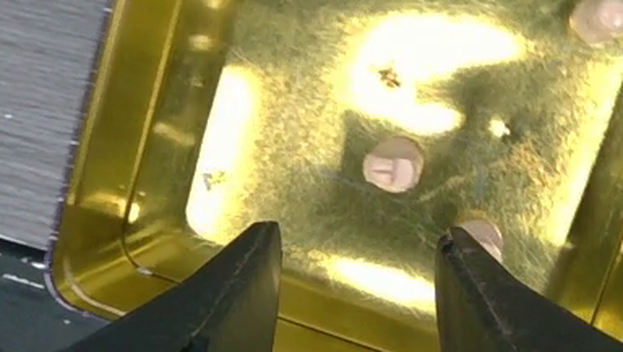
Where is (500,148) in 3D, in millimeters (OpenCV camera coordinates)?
(65, -10, 237)

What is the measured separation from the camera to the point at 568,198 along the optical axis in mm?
235

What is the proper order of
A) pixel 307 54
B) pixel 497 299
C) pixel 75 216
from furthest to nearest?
pixel 307 54 > pixel 75 216 > pixel 497 299

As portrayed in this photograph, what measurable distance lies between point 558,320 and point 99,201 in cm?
18.0

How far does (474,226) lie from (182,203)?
0.106 meters

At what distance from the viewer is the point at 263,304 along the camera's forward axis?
12.4cm

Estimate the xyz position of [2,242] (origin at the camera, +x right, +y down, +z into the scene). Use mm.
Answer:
(-120, 26, 284)

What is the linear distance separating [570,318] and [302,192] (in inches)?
6.64

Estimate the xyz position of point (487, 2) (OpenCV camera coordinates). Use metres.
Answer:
(0.060, -0.059, 0.232)

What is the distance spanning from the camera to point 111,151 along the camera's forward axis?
234mm

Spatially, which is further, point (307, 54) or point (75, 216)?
point (307, 54)

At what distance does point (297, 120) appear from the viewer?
0.824ft

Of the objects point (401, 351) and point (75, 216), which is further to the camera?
point (401, 351)

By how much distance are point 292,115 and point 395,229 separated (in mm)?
54

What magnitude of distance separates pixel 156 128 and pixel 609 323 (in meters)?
0.169

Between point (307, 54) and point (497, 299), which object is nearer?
point (497, 299)

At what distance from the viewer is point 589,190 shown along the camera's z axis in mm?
233

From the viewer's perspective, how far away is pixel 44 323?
283 millimetres

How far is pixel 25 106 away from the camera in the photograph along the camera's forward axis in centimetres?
27.5

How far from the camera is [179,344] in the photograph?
84mm

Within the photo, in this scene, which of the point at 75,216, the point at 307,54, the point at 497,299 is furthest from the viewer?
the point at 307,54

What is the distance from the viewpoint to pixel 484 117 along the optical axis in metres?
0.237

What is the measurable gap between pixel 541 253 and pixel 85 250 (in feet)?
0.503
